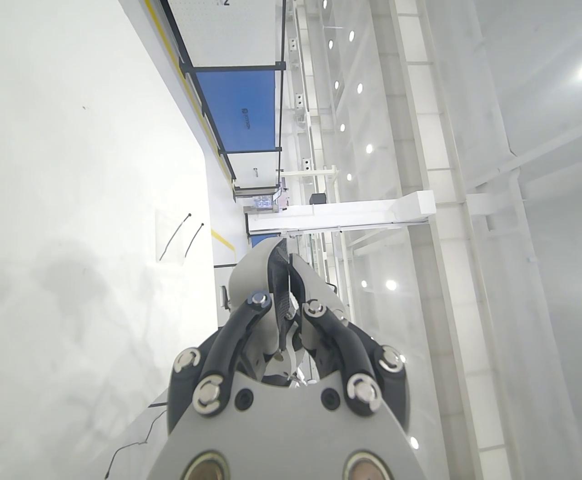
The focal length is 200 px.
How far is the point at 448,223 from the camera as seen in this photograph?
3.103m

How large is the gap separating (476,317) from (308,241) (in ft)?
10.237

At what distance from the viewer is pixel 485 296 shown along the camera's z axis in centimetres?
285.5

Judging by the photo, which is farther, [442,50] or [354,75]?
[354,75]

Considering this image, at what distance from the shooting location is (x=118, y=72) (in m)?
0.270

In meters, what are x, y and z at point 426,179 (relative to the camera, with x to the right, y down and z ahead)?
(2.250, -1.067, 3.256)

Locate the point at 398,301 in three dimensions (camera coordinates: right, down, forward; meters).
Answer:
(2.069, 1.024, 3.761)

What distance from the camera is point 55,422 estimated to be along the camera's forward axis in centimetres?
16.9

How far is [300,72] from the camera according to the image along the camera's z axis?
180.92 inches

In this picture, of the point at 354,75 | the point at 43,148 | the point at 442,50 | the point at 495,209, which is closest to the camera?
the point at 43,148

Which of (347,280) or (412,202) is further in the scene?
(347,280)

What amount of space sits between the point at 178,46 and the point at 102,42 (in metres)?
1.788

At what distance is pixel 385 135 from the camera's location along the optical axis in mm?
3798

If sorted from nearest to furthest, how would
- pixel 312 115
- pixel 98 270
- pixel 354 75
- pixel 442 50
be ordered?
pixel 98 270, pixel 442 50, pixel 354 75, pixel 312 115

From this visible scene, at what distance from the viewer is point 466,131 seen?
3.064m

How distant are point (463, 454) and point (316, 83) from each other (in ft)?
24.453

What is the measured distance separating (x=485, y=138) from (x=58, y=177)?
4247mm

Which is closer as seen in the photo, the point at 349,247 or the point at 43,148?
the point at 43,148

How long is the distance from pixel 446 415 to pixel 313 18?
8.246 metres

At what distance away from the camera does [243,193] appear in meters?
3.266

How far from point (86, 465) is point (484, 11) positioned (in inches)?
198.27

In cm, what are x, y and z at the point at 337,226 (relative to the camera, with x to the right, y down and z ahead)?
(91.1, -34.7, 360.4)

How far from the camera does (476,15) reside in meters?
2.807
